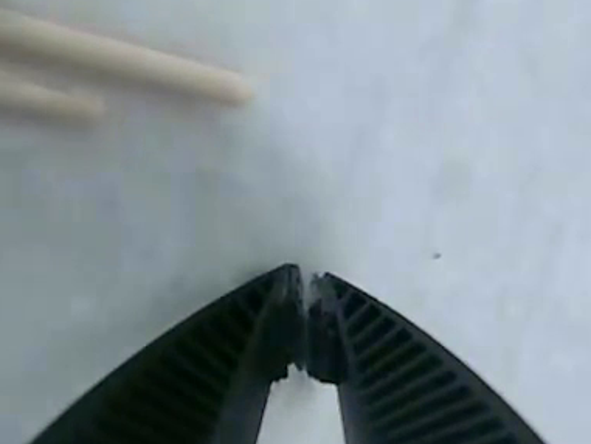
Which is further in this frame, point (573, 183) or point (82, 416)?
point (573, 183)

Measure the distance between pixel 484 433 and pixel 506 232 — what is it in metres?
0.07

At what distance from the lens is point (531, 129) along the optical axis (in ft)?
0.47

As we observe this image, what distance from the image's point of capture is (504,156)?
0.471 ft

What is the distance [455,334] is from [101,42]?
9.3 cm

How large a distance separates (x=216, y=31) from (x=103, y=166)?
0.110ft

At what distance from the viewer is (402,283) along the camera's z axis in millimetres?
147

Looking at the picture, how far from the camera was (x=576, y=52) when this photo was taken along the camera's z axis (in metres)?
0.14

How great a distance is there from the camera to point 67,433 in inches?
3.64

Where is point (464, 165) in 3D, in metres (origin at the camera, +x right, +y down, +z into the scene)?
(0.035, -0.012, 0.143)

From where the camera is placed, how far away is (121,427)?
94mm

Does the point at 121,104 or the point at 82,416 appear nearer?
the point at 82,416

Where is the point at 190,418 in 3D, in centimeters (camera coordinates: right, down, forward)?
(-1.4, 2.6, 9.6)

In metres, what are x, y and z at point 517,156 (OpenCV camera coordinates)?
(0.047, -0.014, 0.144)

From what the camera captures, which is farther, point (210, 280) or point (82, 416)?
point (210, 280)

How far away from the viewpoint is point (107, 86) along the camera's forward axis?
13.2 centimetres

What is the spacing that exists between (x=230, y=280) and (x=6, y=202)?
0.146 feet

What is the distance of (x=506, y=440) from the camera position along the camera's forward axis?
3.56 inches

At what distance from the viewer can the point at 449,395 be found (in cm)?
9.8

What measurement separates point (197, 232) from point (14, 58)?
4.6cm

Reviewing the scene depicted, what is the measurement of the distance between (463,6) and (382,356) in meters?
0.07
